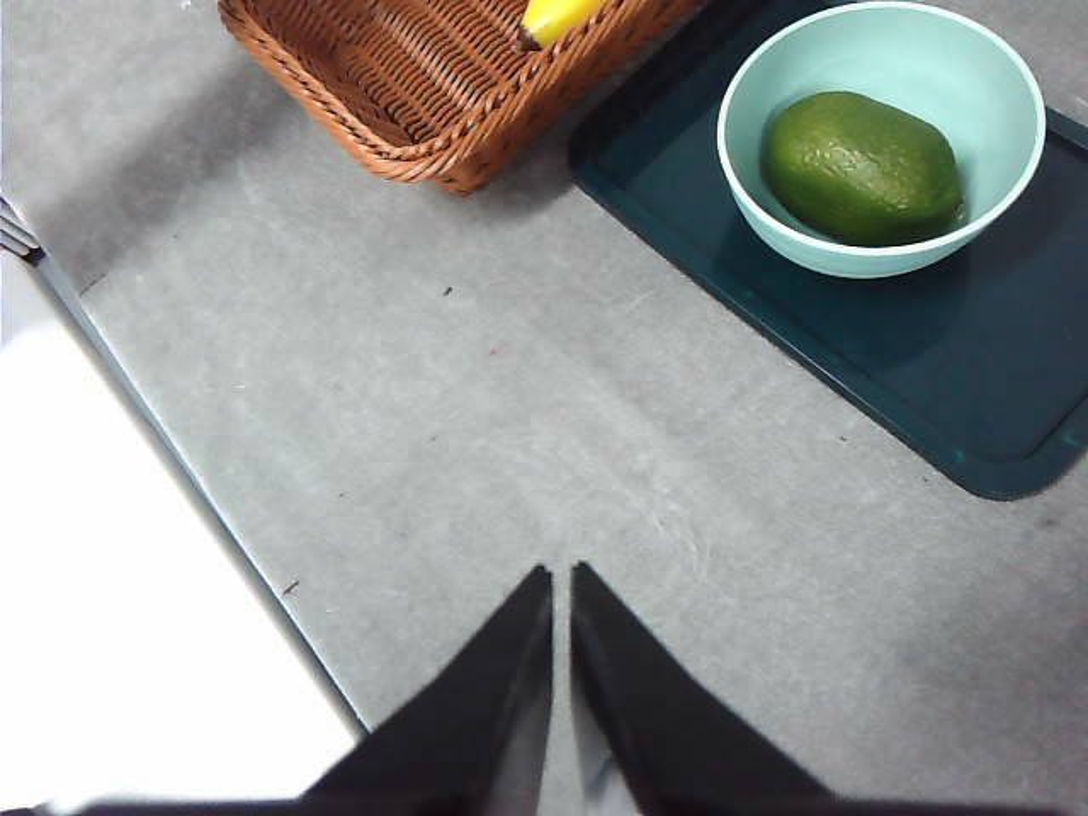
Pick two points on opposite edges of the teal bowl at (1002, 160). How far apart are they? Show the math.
Actual size: about 12.0 cm
Edges: (739, 205), (1025, 62)
Size in the image = sqrt((1025 - 739)^2 + (205 - 62)^2) = 320 px
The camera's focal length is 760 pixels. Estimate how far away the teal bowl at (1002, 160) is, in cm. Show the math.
Distance from the camera = focal length * actual size / size in the image = 760 * 12.0 / 320 = 28.5 cm
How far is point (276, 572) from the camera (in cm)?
35.0
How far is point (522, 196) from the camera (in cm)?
39.3
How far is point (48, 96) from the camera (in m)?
0.494
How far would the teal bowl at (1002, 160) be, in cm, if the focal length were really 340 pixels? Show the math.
Distance from the camera = focal length * actual size / size in the image = 340 * 12.0 / 320 = 12.8 cm
